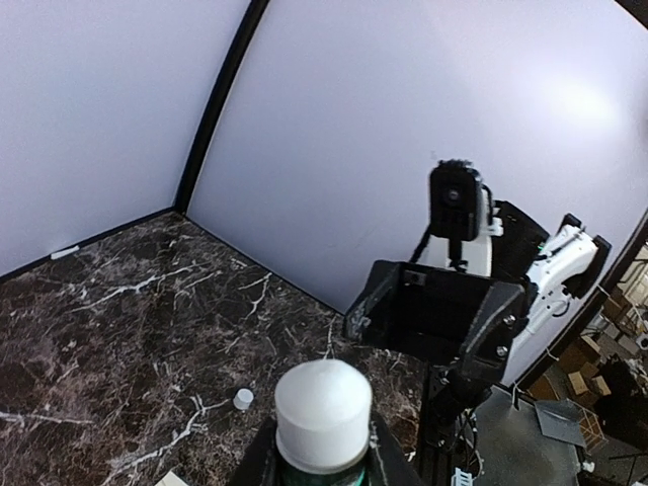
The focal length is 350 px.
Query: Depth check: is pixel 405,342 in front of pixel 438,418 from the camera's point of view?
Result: Yes.
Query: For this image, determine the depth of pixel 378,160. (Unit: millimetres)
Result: 711 millimetres.
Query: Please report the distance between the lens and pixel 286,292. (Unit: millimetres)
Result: 746 millimetres.
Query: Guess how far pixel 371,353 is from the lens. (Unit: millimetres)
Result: 690 millimetres.
